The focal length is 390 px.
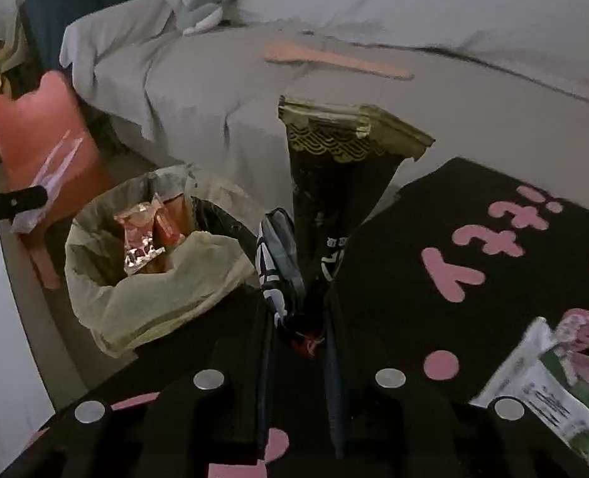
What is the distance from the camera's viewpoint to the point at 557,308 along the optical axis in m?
0.29

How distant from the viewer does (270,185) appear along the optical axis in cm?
82.2

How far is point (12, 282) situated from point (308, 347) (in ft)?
2.13

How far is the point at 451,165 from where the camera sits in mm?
490

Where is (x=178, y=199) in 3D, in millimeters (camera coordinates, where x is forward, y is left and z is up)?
(436, 135, 45)

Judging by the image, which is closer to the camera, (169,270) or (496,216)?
(169,270)

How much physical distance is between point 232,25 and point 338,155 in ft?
5.35

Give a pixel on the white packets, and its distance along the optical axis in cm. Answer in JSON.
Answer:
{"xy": [583, 421], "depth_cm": 16.0}

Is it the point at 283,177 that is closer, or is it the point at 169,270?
the point at 169,270

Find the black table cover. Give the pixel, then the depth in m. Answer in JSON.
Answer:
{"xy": [545, 239], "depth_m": 0.354}

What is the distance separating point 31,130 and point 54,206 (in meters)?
0.32

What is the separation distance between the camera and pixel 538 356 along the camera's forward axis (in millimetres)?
195

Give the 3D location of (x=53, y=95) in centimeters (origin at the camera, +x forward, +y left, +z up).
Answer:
(101.5, 77.9, 44.5)

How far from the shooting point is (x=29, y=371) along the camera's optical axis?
0.39 metres

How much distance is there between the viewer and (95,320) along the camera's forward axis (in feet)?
1.14

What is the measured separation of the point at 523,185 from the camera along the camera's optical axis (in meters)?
0.43

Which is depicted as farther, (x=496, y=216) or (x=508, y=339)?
(x=496, y=216)

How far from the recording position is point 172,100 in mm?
984

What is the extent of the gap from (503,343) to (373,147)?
0.27 m
